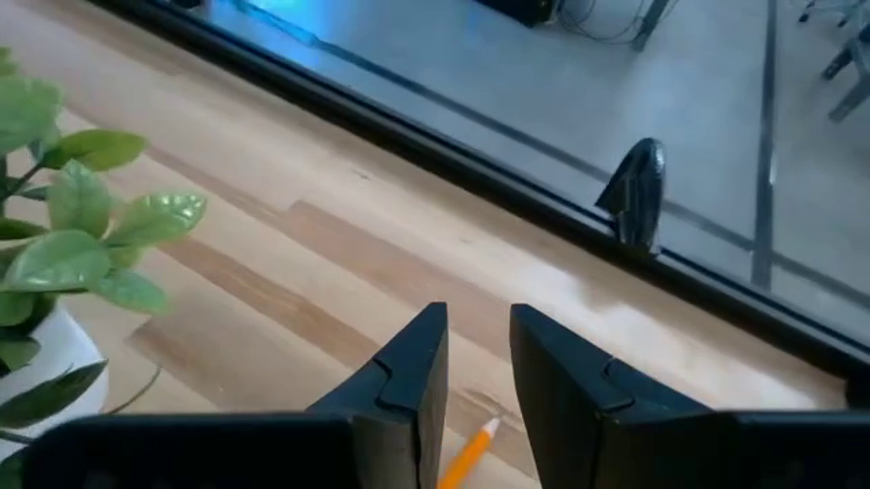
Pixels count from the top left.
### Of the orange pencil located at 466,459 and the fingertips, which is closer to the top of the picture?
The fingertips.

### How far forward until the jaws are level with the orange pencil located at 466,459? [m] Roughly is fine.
0.05m.

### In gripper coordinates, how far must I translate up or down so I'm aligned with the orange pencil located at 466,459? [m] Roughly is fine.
Down: 0.10m.

